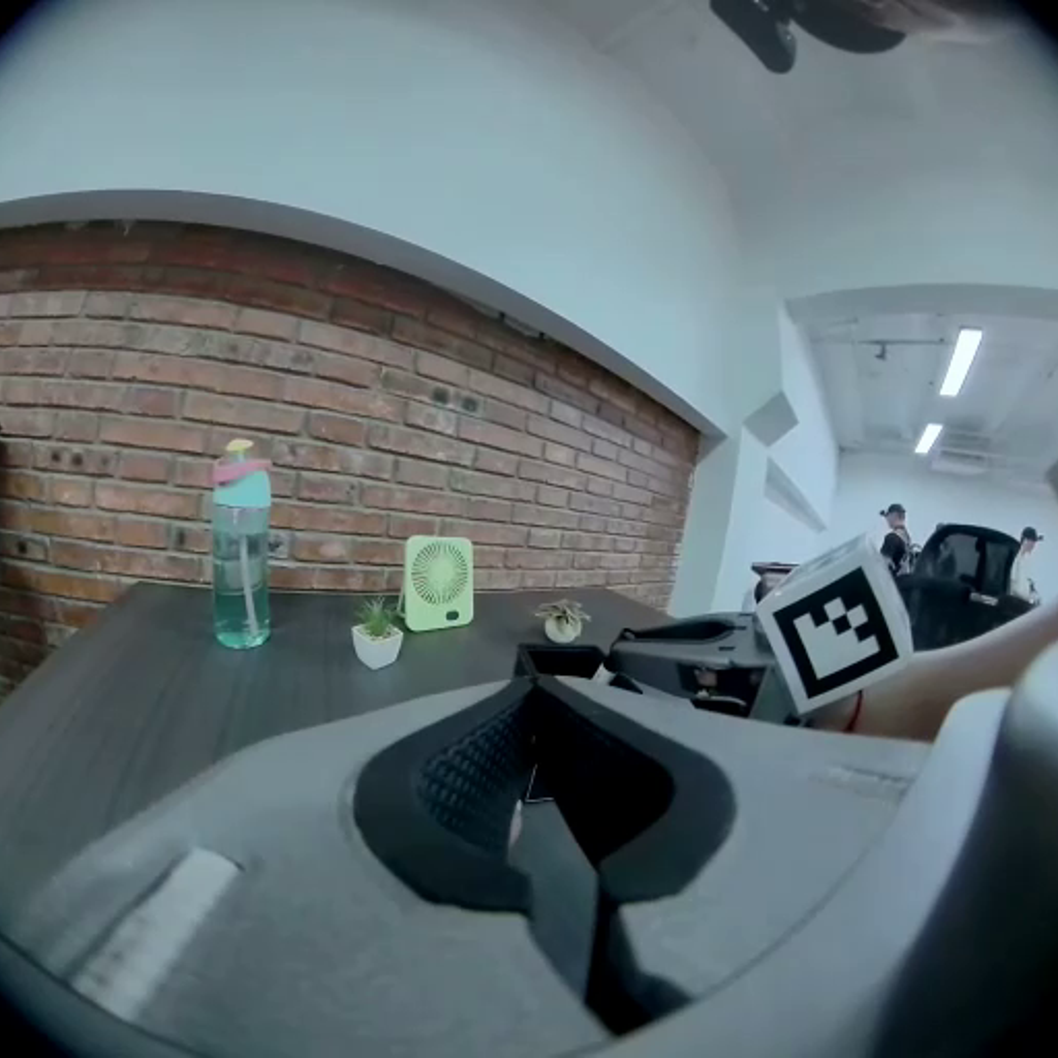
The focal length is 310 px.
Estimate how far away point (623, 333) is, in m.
0.75
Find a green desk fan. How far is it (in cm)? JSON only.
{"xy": [432, 581], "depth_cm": 53.1}
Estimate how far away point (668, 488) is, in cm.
120.7
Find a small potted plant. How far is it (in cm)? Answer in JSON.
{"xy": [379, 635], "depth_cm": 38.2}
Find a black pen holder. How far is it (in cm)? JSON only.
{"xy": [558, 664], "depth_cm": 29.4}
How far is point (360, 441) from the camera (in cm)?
56.1
